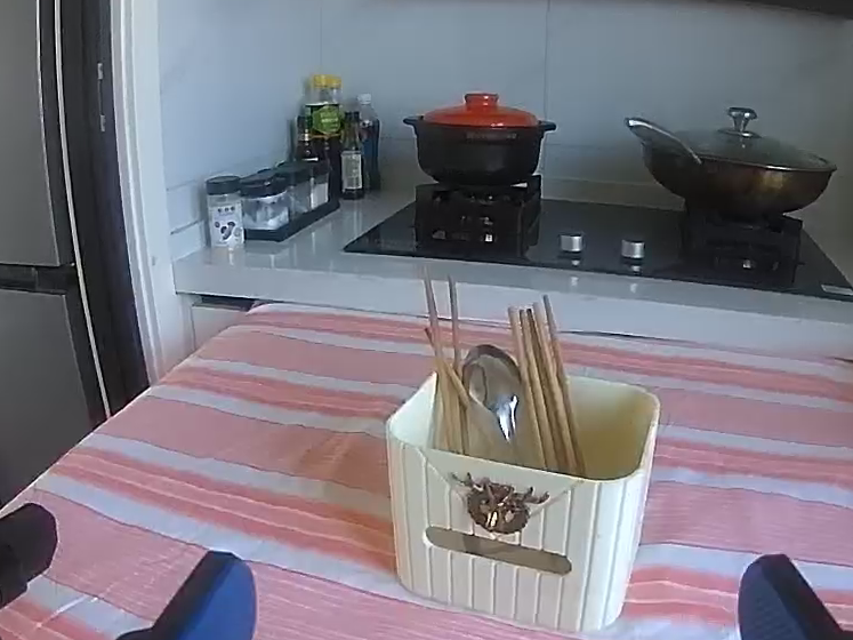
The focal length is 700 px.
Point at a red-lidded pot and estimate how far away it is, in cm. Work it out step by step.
Position in the image: (477, 141)
Endpoints: (416, 140), (541, 140)
Apparent size = 541 - 416 = 125 px
True size ≈ 20.3 cm
Distance from the camera = focal length * true size / apparent size = 700 * 20.3 / 125 = 113.7 cm
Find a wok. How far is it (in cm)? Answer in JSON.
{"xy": [737, 172], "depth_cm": 94.0}
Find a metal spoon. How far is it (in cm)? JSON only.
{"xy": [490, 373], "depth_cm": 52.2}
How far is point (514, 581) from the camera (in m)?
0.436
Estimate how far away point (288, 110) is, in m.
1.267
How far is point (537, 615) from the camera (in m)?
0.442
